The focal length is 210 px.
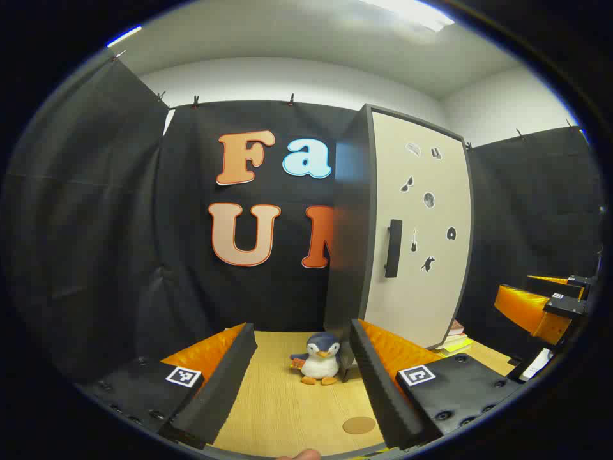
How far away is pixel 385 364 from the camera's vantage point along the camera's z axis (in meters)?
0.080

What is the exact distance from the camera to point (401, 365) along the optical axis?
7.5cm

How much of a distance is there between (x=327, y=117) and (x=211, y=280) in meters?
1.135

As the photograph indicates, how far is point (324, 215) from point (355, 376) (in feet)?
2.512

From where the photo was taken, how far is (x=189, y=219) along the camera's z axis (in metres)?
0.861

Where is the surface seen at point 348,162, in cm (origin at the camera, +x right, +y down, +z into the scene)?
(13.5, -24.1, 60.3)

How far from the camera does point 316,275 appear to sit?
2.992 ft

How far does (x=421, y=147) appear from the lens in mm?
450

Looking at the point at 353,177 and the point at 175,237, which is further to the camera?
the point at 175,237

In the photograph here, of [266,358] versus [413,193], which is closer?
[413,193]

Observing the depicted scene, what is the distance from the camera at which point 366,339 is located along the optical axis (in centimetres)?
11.3

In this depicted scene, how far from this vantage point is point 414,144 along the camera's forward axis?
447mm

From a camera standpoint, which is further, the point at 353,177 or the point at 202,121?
the point at 202,121

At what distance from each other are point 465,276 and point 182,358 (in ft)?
2.321

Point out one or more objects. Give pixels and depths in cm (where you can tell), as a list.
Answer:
- seemingly closed cabinet door (419, 236): 45.4 cm
- penguin toy (319, 359): 50.3 cm
- worktop (276, 409)

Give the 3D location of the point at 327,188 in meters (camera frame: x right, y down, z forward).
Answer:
(0.101, -0.222, 0.933)

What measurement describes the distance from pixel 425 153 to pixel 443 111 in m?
1.400

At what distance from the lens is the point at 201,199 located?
34.33 inches
